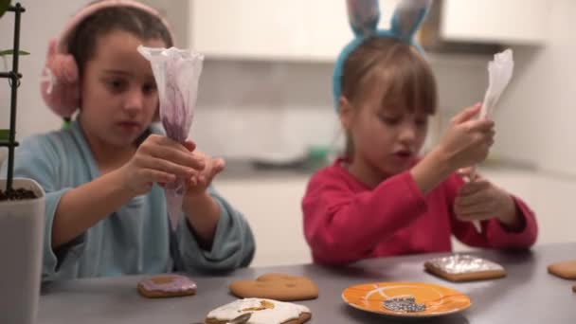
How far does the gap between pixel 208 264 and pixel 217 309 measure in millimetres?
259

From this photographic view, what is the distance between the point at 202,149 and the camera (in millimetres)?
2916

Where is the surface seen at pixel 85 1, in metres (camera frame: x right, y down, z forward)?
(-0.44, -0.35, 1.40)

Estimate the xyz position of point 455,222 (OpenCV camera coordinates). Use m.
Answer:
(0.36, 0.13, 1.40)

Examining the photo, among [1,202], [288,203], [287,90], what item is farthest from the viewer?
[287,90]

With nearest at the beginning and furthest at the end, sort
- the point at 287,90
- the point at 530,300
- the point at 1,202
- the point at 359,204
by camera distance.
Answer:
1. the point at 1,202
2. the point at 530,300
3. the point at 359,204
4. the point at 287,90

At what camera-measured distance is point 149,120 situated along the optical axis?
1.16 meters

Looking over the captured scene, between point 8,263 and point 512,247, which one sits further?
point 512,247

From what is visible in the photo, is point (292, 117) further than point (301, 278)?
Yes

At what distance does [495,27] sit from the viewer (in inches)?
113

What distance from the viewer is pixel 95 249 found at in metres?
1.11

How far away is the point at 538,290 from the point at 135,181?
0.56m

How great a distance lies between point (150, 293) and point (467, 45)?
2733mm

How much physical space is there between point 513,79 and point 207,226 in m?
2.48

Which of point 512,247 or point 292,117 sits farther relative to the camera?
point 292,117

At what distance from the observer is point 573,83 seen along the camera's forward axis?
2.74 metres

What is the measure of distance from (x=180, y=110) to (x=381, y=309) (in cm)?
33

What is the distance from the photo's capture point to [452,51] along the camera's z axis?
3178 mm

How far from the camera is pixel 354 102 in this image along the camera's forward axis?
4.55ft

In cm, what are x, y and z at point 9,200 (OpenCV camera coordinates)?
(-26, 4, 61)

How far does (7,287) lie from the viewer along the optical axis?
61 cm

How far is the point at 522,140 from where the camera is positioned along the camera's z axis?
10.1 feet

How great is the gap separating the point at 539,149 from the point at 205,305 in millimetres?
2522
